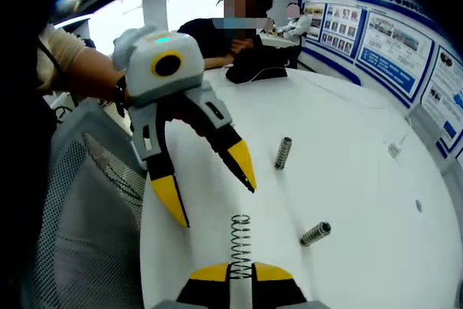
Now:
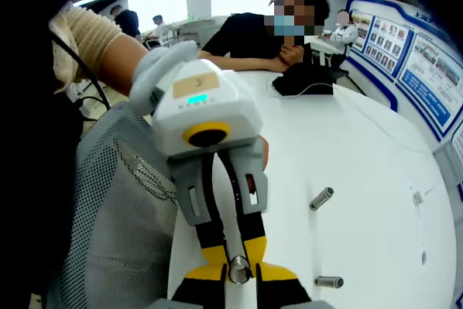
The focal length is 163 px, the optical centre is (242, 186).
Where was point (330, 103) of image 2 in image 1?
[286, 83]
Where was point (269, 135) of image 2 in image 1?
hidden
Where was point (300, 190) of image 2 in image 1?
[263, 154]
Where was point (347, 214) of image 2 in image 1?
[318, 169]
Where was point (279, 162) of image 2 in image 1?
hidden
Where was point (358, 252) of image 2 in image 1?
[342, 204]
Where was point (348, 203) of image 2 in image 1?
[316, 160]
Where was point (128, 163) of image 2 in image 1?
[96, 159]
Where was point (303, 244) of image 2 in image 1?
[276, 203]
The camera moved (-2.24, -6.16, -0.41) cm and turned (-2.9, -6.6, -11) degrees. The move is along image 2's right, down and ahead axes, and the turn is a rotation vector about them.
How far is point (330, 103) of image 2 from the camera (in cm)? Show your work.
Match in image 1: (286, 83)
Lens distortion: too large to triangulate
Depth by eye ≈ 41.0 cm
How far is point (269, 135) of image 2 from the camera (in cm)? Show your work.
Match in image 1: hidden, so can't triangulate
Depth by eye ≈ 31.6 cm
